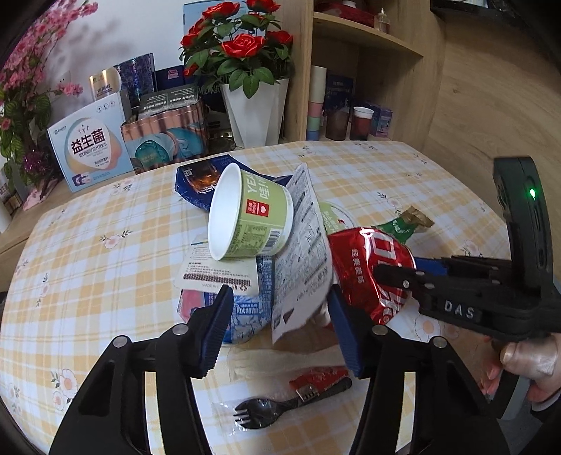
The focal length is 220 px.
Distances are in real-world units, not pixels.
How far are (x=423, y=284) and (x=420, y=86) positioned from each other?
0.732 m

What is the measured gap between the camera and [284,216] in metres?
0.179

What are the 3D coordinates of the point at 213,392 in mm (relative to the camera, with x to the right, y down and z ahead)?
(-57, 140, 144)

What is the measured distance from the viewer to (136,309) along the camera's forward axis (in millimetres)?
194

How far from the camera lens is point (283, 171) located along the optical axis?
406 mm

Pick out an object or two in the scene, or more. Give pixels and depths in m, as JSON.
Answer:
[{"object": "yellow checked tablecloth", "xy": [105, 245], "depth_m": 0.257}, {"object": "crushed red drink can", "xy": [368, 266], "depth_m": 0.181}]

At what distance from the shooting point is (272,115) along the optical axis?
1.570 feet

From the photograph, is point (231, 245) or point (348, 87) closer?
point (231, 245)

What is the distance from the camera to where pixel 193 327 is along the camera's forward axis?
0.079 m

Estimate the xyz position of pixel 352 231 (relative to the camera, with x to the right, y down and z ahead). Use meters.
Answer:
(0.069, -0.001, 0.195)

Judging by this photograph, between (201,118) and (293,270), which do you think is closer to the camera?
(293,270)

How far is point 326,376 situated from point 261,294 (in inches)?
3.77

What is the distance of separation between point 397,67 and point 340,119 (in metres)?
0.338

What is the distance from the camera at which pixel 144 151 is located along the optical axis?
16.15 inches

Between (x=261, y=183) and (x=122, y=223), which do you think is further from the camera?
(x=122, y=223)

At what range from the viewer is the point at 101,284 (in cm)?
21.0

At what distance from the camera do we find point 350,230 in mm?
197

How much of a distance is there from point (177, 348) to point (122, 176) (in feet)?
1.968
